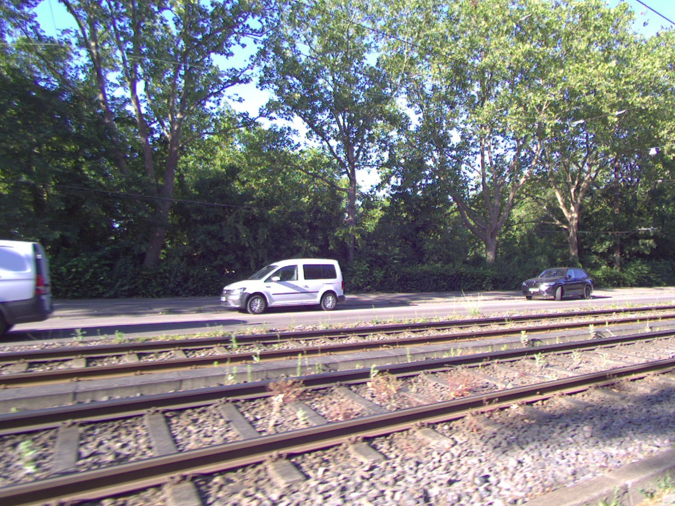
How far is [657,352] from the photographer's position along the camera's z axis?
7.33 m

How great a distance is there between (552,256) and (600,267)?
15.5ft

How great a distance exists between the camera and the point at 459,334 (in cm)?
830

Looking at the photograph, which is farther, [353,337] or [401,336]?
[353,337]

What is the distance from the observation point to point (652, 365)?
19.5ft

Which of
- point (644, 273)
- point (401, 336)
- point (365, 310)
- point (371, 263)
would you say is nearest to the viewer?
point (401, 336)

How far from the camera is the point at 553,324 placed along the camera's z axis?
9.64 meters

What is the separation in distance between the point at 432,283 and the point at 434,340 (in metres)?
18.1

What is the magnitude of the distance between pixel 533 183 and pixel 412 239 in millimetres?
16353

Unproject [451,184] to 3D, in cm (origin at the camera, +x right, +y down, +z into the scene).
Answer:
(728, -422, 2776)

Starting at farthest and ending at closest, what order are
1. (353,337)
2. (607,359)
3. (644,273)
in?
1. (644,273)
2. (353,337)
3. (607,359)

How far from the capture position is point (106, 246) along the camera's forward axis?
17.8 m

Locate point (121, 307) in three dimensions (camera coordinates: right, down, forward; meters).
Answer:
(-6.94, 1.69, 14.45)

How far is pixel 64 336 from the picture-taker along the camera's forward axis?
880 centimetres

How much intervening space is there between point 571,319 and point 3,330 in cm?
1352

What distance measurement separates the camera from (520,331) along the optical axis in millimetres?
7671

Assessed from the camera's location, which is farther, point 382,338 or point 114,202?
point 114,202

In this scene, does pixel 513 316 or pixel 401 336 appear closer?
pixel 401 336

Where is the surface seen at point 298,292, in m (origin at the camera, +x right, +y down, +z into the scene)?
(-1.31, 1.31, 15.20)

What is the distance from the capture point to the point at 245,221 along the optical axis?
22.4 metres

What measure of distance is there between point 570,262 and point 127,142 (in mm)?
31422

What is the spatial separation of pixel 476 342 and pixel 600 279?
1294 inches

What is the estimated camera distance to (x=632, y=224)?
35435 mm
